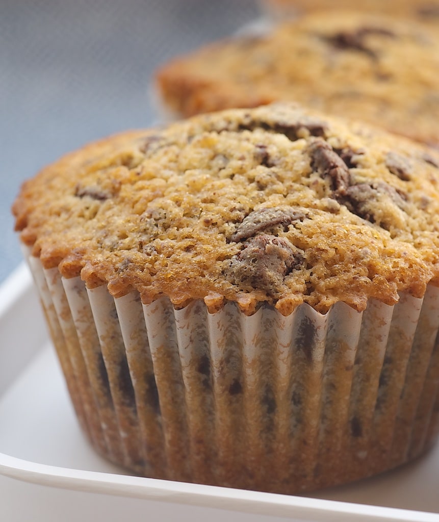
1. Let me check the distance from the surface at (238, 356) to the chocolate chunk at (287, 127). Use a full sentence.
The estimated distance from the chocolate chunk at (287, 127) to the surface at (238, 356) is 1.5 inches.
2. Depth to the chocolate chunk at (287, 127), please. Use a full sentence.
The distance from the camera to the chocolate chunk at (287, 127) is 6.7 inches.
3. Depth of the surface at (238, 356) from the viewer? Use a full sentence.
From where the picture was taken, the surface at (238, 356) is about 6.1 inches away.
4. please estimate depth for the surface at (172, 284)
Use a full sentence.
The camera is separated from the surface at (172, 284) by 5.9 inches.
5. How far is the surface at (166, 262) from me, looking through this camera? Use a full sentence.
Judging by eye, the surface at (166, 262) is 6.0 inches from the camera.
6. How far off is the surface at (47, 233) from the surface at (172, 284)? Use a full sentence.
The actual distance between the surface at (172, 284) and the surface at (47, 233) is close to 1.0 inches.
7. Find the distance between the surface at (47, 233) and the camera. Use a full sentence.
In this image, the depth of the surface at (47, 233) is roughly 6.4 inches.
